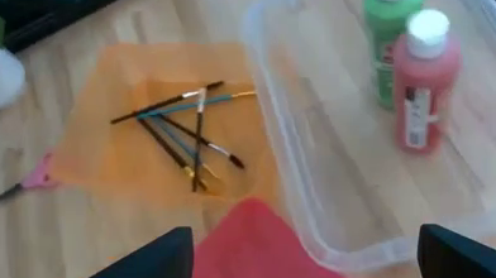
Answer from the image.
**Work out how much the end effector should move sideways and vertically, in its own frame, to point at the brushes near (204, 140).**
left 9.8 centimetres, down 7.8 centimetres

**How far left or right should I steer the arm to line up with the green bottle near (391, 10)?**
right 8.3 centimetres

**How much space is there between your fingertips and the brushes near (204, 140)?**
approx. 40.6 centimetres

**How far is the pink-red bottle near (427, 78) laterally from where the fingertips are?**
right 10.3 centimetres

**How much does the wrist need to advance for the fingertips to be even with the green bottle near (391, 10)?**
approx. 26.7 centimetres

